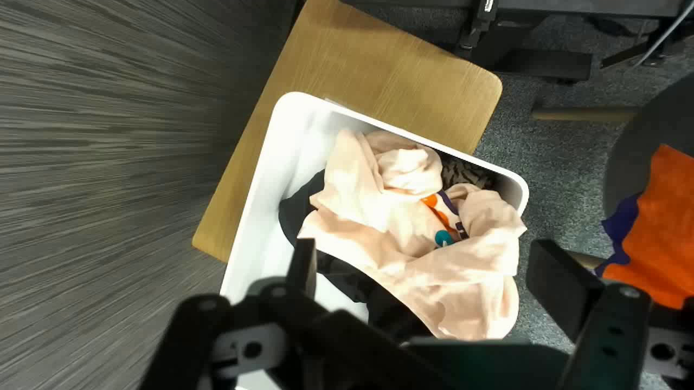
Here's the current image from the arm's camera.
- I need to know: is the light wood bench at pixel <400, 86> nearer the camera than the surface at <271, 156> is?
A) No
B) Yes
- A
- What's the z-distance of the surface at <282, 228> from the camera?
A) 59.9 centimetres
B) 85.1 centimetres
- A
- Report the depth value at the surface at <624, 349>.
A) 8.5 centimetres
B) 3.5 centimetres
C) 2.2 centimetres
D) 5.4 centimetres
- A
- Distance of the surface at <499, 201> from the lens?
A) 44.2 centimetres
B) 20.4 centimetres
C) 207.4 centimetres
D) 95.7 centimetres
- A
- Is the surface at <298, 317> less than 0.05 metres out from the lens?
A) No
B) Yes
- A
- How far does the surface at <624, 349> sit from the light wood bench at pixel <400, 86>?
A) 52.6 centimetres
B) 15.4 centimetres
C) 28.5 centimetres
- A
